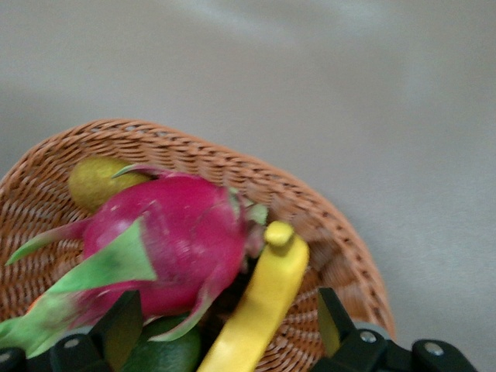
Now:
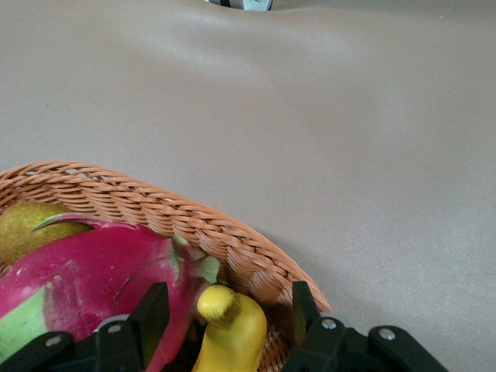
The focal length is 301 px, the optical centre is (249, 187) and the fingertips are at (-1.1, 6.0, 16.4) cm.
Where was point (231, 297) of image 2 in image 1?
[292, 229]
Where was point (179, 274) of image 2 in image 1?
[239, 215]
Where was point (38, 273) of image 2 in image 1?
[130, 210]
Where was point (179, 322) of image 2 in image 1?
[237, 255]
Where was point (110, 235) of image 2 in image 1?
[180, 181]
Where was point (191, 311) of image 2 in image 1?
[246, 246]
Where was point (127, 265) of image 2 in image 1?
[197, 206]
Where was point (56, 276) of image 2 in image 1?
[146, 211]
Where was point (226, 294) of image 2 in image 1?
[288, 227]
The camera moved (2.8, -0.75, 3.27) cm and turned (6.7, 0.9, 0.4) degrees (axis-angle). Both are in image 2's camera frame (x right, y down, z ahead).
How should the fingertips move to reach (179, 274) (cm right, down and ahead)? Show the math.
Match in image 1: (239, 215)
Lens distortion: small
Corrected for the turn = (239, 215) rotated by (-6.7, -0.9, -0.4) degrees = (234, 251)
Parallax in x = 234 - 179 = 55 px
Pixels from centre = 234 - 249 = -15 px
Depth = (focal length · move right - pixels from centre · move ahead) / parallax = (301 · 2.8 - (-15) · 3.27) / 55 = (842.8 - (-49.05)) / 55 = 891.85 / 55 = 16.2 cm
Right of the camera = (x - centre x) · depth / focal length = (179 - 249) · 16.2 / 301 = -3.8 cm
Down from the camera = (y - centre y) · depth / focal length = (274 - 187) · 16.2 / 301 = 4.7 cm
Offset = (right, down, depth) - fingertips = (-3.8, 4.7, 16.2) - (-1.1, 6.0, 16.4) = (-2.7, -1.3, -0.2) cm
Between the fingers? maybe
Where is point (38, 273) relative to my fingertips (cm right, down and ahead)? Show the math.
Match in image 1: (130, 210)
Lens distortion: small
Corrected for the turn = (130, 210) rotated by (-6.7, -0.9, -0.4) degrees = (123, 247)
Parallax in x = 123 - 38 = 85 px
Pixels from centre = 123 - 249 = -126 px
Depth = (focal length · move right - pixels from centre · move ahead) / parallax = (301 · 2.8 - (-126) · 3.27) / 85 = (842.8 - (-412.02)) / 85 = 1254.82 / 85 = 14.8 cm
Right of the camera = (x - centre x) · depth / focal length = (38 - 249) · 14.8 / 301 = -10.4 cm
Down from the camera = (y - centre y) · depth / focal length = (273 - 187) · 14.8 / 301 = 4.2 cm
Offset = (right, down, depth) - fingertips = (-10.4, 4.2, 14.8) - (-1.1, 6.0, 16.4) = (-9.3, -1.8, -1.6) cm
Between the fingers? no
